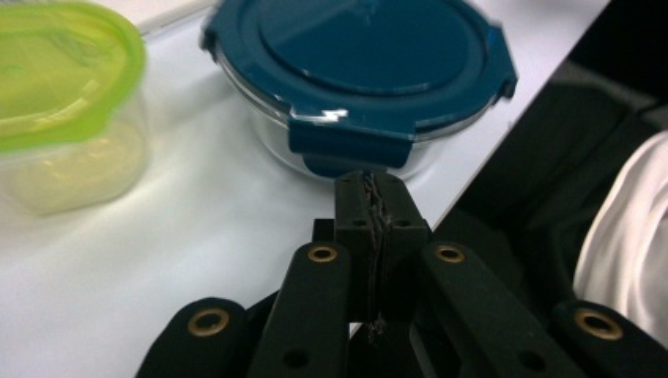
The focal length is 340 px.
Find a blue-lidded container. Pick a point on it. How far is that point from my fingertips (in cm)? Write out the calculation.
Where the fingertips would meet: at (363, 212), depth ≈ 11.4 cm
Blue-lidded container: at (358, 79), depth ≈ 15.0 cm
Forward = object depth − fingertip depth = 15.0 − 11.4 = 3.6 cm
Right of the fingertips ≈ 0.1 cm
Down from the fingertips ≈ -5.6 cm
Distance = √(forward² + right² + down²) = √(3.6² + 0.1² + (-5.6)²) = 6.7 cm
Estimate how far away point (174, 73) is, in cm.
24.0
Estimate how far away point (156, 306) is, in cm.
15.2
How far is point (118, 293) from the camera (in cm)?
15.3
